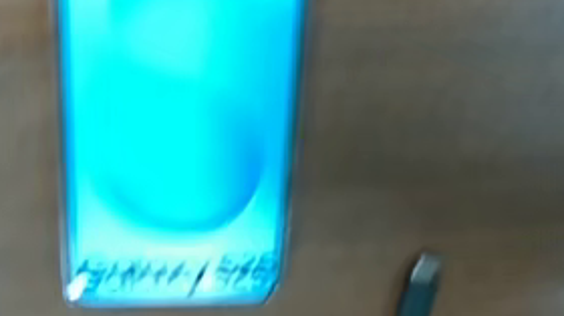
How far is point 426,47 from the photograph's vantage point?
21.0cm

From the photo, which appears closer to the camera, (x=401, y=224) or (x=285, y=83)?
(x=285, y=83)

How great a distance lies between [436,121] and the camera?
0.221 m

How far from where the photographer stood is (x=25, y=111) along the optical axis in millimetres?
194

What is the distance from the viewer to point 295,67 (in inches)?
7.87

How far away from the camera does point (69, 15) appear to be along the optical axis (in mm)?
180

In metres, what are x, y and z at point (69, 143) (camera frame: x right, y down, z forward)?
(-0.065, -0.004, 0.196)

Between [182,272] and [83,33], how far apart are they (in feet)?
0.279

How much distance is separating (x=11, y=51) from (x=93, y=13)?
1.13 inches

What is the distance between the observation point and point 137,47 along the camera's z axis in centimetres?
18.6

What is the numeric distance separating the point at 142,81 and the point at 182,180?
1.35 inches

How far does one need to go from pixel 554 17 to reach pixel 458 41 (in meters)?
0.034

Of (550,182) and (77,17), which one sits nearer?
(77,17)

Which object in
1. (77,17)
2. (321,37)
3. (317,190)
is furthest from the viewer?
(317,190)

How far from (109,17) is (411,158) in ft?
0.361

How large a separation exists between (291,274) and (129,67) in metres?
0.095

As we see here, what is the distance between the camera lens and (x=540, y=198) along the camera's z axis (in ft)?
0.794

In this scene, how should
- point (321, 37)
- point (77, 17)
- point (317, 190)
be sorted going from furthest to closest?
point (317, 190), point (321, 37), point (77, 17)

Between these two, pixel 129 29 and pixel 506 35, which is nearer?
pixel 129 29

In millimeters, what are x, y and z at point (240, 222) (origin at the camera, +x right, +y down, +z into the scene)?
(-14, 21, 213)

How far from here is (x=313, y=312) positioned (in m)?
0.243

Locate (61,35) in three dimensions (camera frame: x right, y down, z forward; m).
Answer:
(-0.064, -0.035, 0.185)

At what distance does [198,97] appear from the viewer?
195mm
